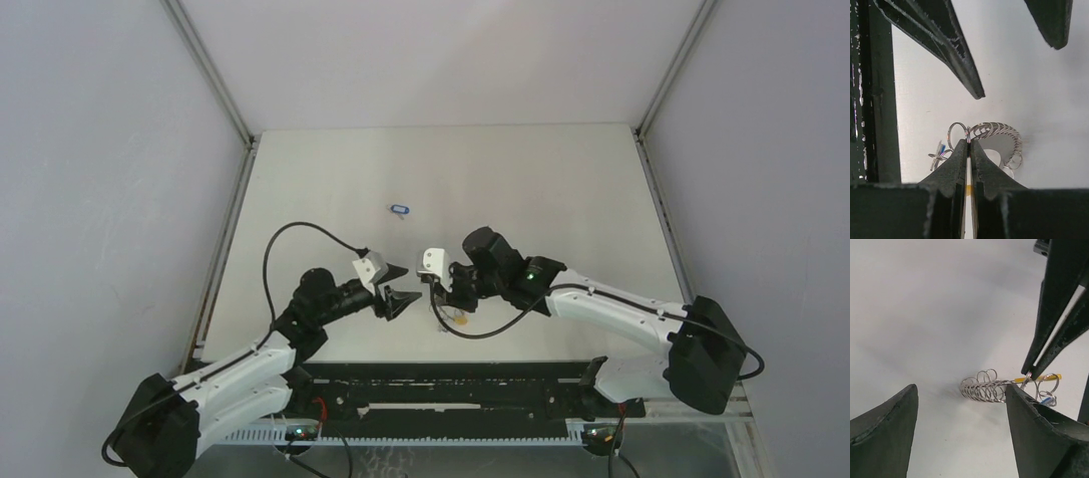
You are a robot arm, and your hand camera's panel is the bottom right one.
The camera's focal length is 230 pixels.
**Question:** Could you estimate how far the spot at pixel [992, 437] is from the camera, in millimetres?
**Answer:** around 273 millimetres

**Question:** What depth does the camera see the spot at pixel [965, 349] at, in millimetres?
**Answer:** around 346 millimetres

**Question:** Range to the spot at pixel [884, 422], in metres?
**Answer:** around 0.085 metres

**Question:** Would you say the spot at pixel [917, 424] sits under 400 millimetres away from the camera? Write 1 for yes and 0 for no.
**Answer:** 1

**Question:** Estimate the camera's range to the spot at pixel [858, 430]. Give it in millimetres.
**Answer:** around 75 millimetres

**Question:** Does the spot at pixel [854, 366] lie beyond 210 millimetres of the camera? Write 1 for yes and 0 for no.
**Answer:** 1

